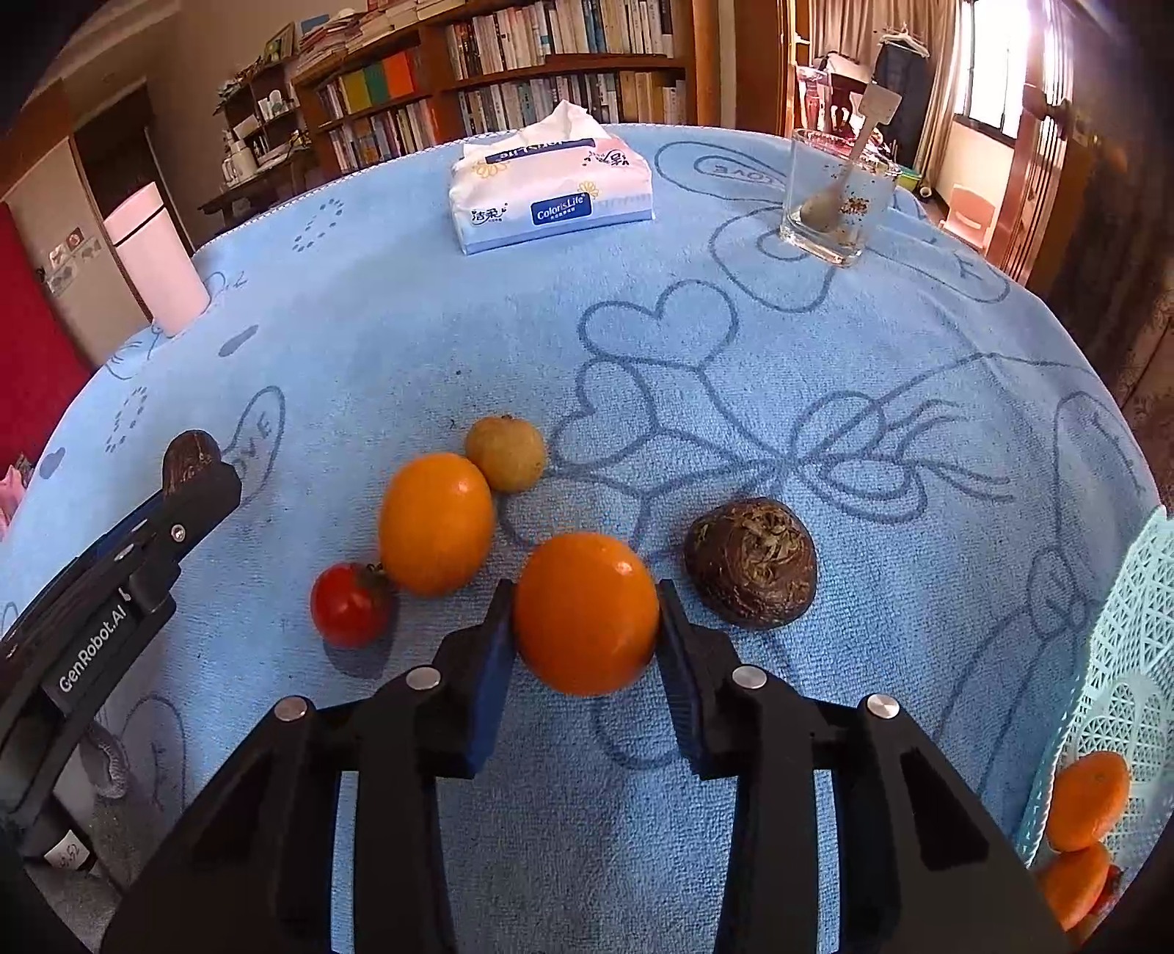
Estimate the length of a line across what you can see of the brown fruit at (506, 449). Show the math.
True size ≈ 2.8 cm
Edges: (483, 419), (534, 484)
Size in the image = √((534 - 483)² + (484 - 419)²) = 83 px
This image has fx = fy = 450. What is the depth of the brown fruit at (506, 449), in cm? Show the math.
Depth = focal length × true size / size in the image = 450 × 2.8 / 83 = 15.2 cm
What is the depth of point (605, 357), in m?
0.18
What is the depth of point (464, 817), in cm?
9.7
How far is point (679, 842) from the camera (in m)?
0.09
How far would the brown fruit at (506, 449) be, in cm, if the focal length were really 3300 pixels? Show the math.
Depth = focal length × true size / size in the image = 3300 × 2.8 / 83 = 111.3 cm
